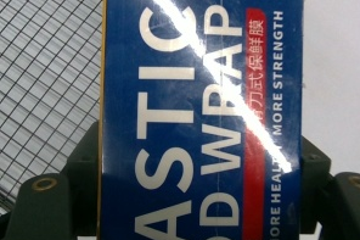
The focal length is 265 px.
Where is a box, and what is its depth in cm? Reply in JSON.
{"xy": [201, 121], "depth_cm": 7.0}
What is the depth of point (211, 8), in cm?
7.1
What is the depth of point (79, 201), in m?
0.075
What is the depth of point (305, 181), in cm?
7.5
